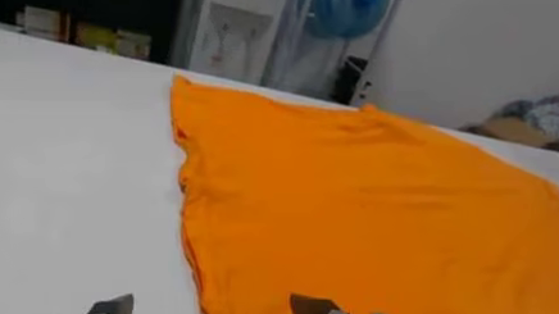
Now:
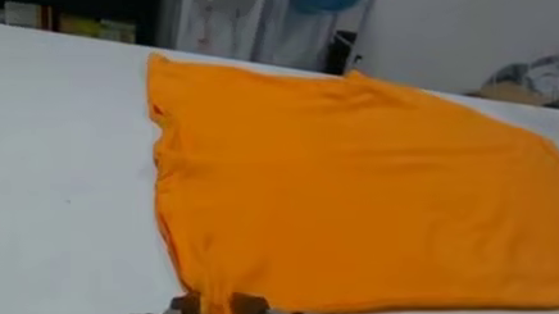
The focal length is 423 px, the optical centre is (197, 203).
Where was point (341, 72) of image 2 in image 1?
[351, 99]
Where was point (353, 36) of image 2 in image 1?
[363, 63]
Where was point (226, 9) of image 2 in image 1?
[241, 29]
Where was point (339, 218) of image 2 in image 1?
[353, 253]
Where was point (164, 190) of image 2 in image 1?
[190, 216]
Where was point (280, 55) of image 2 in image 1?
[290, 76]
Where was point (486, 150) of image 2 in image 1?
[493, 192]
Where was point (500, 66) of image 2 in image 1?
[506, 101]
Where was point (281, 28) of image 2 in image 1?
[293, 50]
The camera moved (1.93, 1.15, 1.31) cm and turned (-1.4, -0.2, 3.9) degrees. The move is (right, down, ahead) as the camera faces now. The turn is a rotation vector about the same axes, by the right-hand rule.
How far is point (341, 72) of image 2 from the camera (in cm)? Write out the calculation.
Same point in image 1: (351, 99)
Lens distortion: small
With the camera's turn undone = (351, 99) rotated by (1.4, 0.2, -3.9) degrees = (346, 77)
Disparity in x = 346 - 341 = 5 px, too small to triangulate
Estimated depth ≈ 186.3 cm
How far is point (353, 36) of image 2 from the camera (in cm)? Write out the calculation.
Same point in image 1: (363, 63)
Lens distortion: small
With the camera's turn undone = (363, 63) rotated by (1.4, 0.2, -3.9) degrees = (356, 40)
Disparity in y = 40 - 36 = 4 px, too small to triangulate
Estimated depth ≈ 190.0 cm
